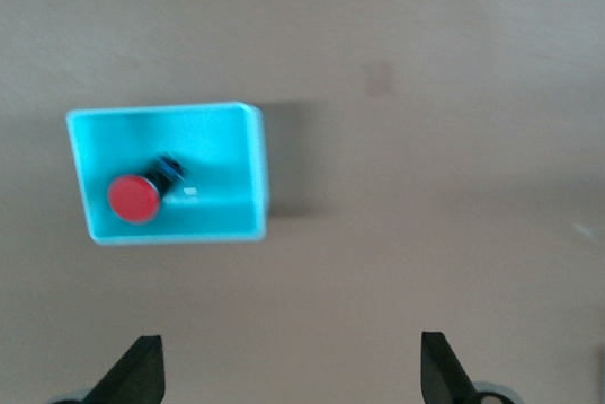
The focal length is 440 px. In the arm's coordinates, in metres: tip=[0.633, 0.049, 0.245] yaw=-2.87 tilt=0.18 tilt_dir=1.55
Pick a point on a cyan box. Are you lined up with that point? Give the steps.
Cyan box: at (220, 202)
Spot straight below the gripper: (325, 175)
Gap right in the image ≈ -0.102 m
Gap up in the image ≈ -0.026 m
Image right, in the arm's axes = (cos(yaw), sin(yaw)) = (cos(-2.87), sin(-2.87)) = (-0.963, -0.268)
Image up, in the arm's axes = (-sin(yaw), cos(yaw)) = (0.268, -0.963)
Move = gap right * image right + gap up * image up = -0.102 * (-0.963, -0.268) + (-0.026) * (0.268, -0.963) = (0.091, 0.052) m
Goal = tip + move = (0.633, 0.049) + (0.091, 0.052) = (0.724, 0.101) m
Distance to move = sqrt(0.091^2 + 0.052^2) = 0.105 m
Lined up (within 0.02 m)? 0.105 >= 0.02, so no
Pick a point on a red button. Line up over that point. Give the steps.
Red button: at (134, 201)
Spot straight below the gripper: (325, 175)
Gap right in the image ≈ -0.146 m
Gap up in the image ≈ 0.000 m
Image right, in the arm's axes = (cos(yaw), sin(yaw)) = (cos(-2.87), sin(-2.87)) = (-0.963, -0.268)
Image up, in the arm's axes = (-sin(yaw), cos(yaw)) = (0.268, -0.963)
Move = gap right * image right + gap up * image up = -0.146 * (-0.963, -0.268) + 0.000 * (0.268, -0.963) = (0.141, 0.039) m
Goal = tip + move = (0.633, 0.049) + (0.141, 0.039) = (0.774, 0.088) m
Distance to move = sqrt(0.141^2 + 0.039^2) = 0.146 m
Lined up already (within 0.02 m)? 0.146 >= 0.02, so no
